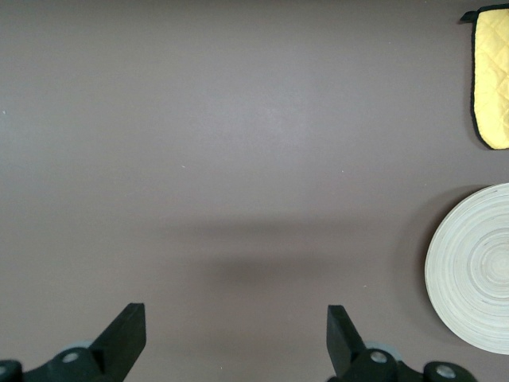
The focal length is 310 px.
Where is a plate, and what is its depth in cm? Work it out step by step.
Pixel: (467, 259)
Endpoints: (466, 198), (466, 341)
Size in pixels = 341 - 198 = 143 px
Actual size ~ 25.4 cm
Depth = focal length * actual size / size in pixels = 310 * 25.4 / 143 = 55.1 cm
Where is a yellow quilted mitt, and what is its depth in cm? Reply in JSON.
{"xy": [490, 36], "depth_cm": 49.3}
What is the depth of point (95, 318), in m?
0.585
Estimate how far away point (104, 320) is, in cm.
58.4
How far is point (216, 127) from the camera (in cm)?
53.6
